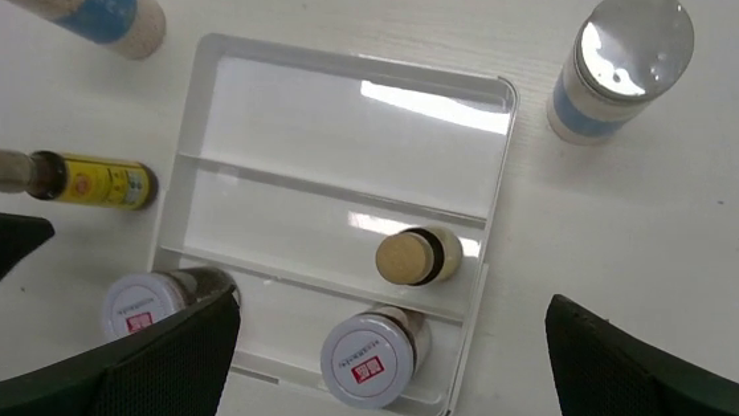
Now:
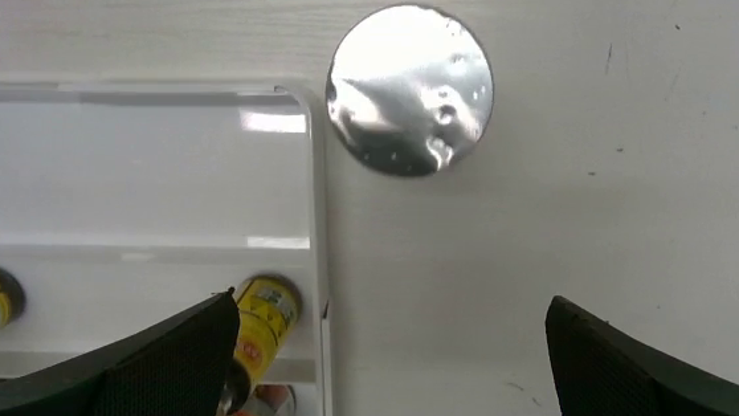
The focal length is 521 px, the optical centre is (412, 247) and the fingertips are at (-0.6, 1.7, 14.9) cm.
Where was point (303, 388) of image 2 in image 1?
[440, 336]
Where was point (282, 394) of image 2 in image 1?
[424, 326]
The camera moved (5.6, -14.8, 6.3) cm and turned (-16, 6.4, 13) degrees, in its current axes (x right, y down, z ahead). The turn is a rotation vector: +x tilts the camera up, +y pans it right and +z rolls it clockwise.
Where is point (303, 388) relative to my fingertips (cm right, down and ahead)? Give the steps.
In image 1: (440, 336)
Lens distortion: small
Corrected for the turn = (440, 336) rotated by (16, -6.4, -13) degrees = (385, 189)
Parallax in y = 189 − 388 = -199 px
Pixels from centre = 189 − 247 = -58 px
Depth = (focal length × move down − pixels from centre × move ahead) / parallax = (521 × (-14.8) − (-58) × 6.3) / (-199) = (-7710.8 − (-365.4)) / (-199) = -7345.4 / (-199) = 36.9 cm
Right of the camera = (x − centre x) × depth / focal length = (303 − 412) × 36.9 / 521 = -7.7 cm
Down from the camera = (y − centre y) × depth / focal length = (388 − 247) × 36.9 / 521 = 10.0 cm
Offset = (right, down, depth) − fingertips = (-7.7, 10.0, 36.9) − (-0.6, 1.7, 14.9) = (-7.1, 8.3, 22.0) cm
Is that point where the fingertips would close? no
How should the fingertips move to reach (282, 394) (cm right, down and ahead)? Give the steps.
In image 1: (424, 326)
Lens distortion: small
Corrected for the turn = (424, 326) rotated by (16, -6.4, -13) degrees = (367, 183)
Parallax in y = 183 − 394 = -211 px
Pixels from centre = 183 − 247 = -64 px
Depth = (focal length × move down − pixels from centre × move ahead) / parallax = (521 × (-14.8) − (-64) × 6.3) / (-211) = (-7710.8 − (-403.2)) / (-211) = -7307.6 / (-211) = 34.6 cm
Right of the camera = (x − centre x) × depth / focal length = (282 − 412) × 34.6 / 521 = -8.6 cm
Down from the camera = (y − centre y) × depth / focal length = (394 − 247) × 34.6 / 521 = 9.8 cm
Offset = (right, down, depth) − fingertips = (-8.6, 9.8, 34.6) − (-0.6, 1.7, 14.9) = (-8.0, 8.1, 19.7) cm
Is that point where the fingertips would close? no
